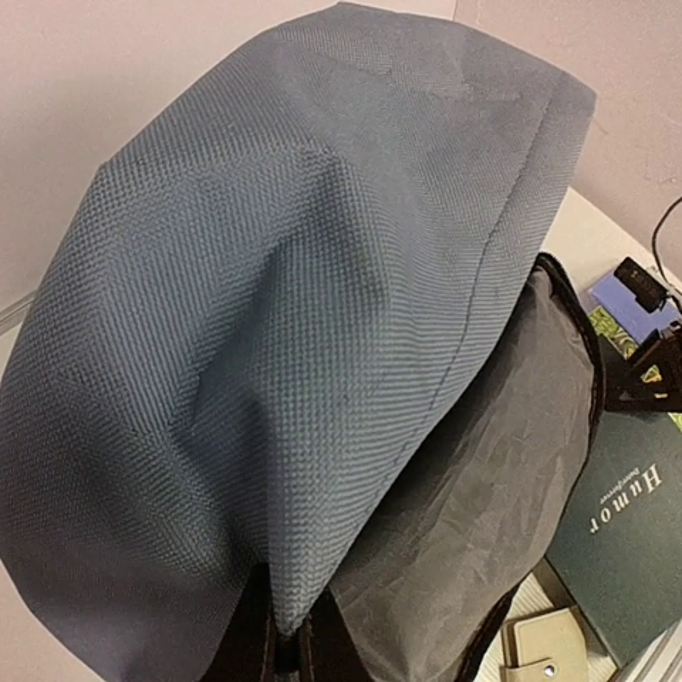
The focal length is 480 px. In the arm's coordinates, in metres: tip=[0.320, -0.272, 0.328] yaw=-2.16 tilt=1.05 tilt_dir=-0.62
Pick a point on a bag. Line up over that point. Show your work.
Bag: at (283, 283)
Spot straight below the gripper: (293, 577)
Error right in the image ≈ -0.003 m
Error up in the image ≈ 0.048 m
Image right, in the arm's axes = (cos(yaw), sin(yaw)) = (cos(-2.16), sin(-2.16)) = (-0.556, -0.831)
Image up, in the arm's axes = (-sin(yaw), cos(yaw)) = (0.831, -0.556)
Move = error right × image right + error up × image up = -0.003 × (-0.556, -0.831) + 0.048 × (0.831, -0.556) = (0.042, -0.024) m
Goal = tip + move = (0.320, -0.272) + (0.042, -0.024) = (0.362, -0.296) m
Distance to move = √(0.042² + (-0.024)²) = 0.048 m
Already lined up (within 0.02 m)? 0.048 ≥ 0.02, so no
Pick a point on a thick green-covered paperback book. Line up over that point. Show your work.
Thick green-covered paperback book: at (650, 533)
Spot straight below the gripper: (293, 577)
Error right in the image ≈ 0.327 m
Error up in the image ≈ 0.024 m
Image right, in the arm's axes = (cos(yaw), sin(yaw)) = (cos(-2.16), sin(-2.16)) = (-0.556, -0.831)
Image up, in the arm's axes = (-sin(yaw), cos(yaw)) = (0.831, -0.556)
Move = error right × image right + error up × image up = 0.327 × (-0.556, -0.831) + 0.024 × (0.831, -0.556) = (-0.162, -0.285) m
Goal = tip + move = (0.320, -0.272) + (-0.162, -0.285) = (0.158, -0.557) m
Distance to move = √((-0.162)² + (-0.285)²) = 0.328 m
Already lined up (within 0.02 m)? 0.328 ≥ 0.02, so no
